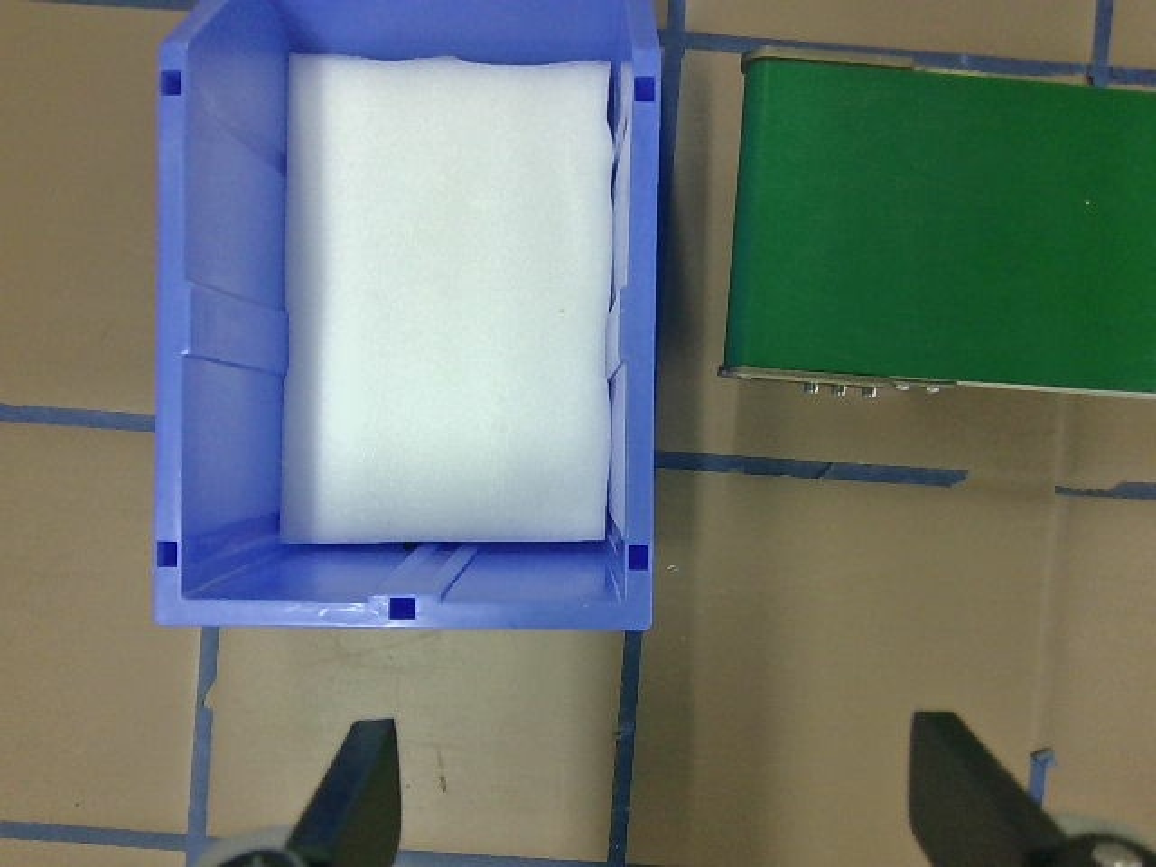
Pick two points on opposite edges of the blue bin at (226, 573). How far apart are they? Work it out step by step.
True size ≈ 20.1 cm
Edge pixels: (159, 310), (652, 315)
Size in the image = √((652 − 159)² + (315 − 310)²) = 493 px
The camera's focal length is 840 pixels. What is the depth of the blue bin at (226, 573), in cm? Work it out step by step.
Distance = focal length × true size / size in the image = 840 × 20.1 / 493 = 34.2 cm
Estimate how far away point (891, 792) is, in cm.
47.9
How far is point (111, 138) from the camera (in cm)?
47.5
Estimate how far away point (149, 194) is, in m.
0.476
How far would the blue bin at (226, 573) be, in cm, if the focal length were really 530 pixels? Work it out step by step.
Distance = focal length × true size / size in the image = 530 × 20.1 / 493 = 21.6 cm
